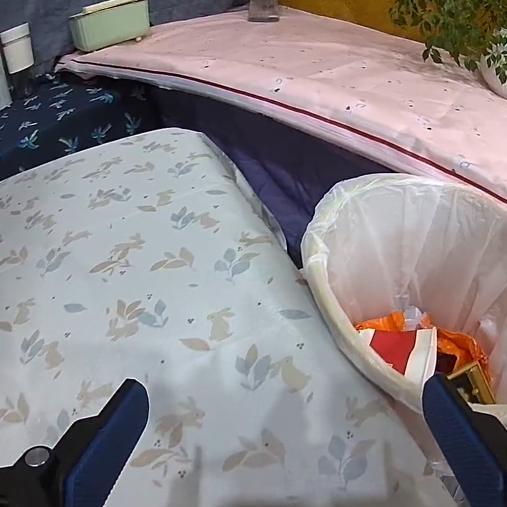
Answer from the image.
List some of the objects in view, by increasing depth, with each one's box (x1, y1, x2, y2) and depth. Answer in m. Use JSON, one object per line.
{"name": "orange plastic wrapper", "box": [354, 311, 491, 381], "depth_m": 0.334}
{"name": "white bottle", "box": [0, 23, 34, 74], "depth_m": 0.570}

